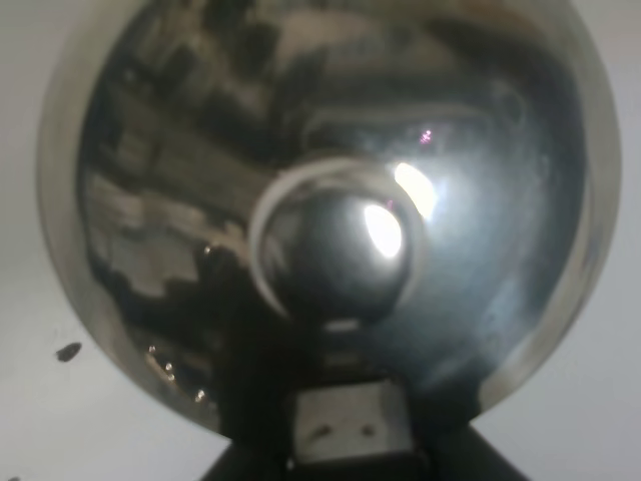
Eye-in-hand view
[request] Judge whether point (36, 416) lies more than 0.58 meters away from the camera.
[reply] no
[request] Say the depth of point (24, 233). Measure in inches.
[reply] approximately 7.7 inches
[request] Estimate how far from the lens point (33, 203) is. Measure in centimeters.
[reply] approximately 19.1 centimeters
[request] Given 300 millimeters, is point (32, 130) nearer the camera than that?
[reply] yes
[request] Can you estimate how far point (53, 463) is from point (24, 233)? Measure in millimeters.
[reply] approximately 145 millimeters
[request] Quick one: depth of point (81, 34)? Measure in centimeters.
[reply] approximately 16.9 centimeters
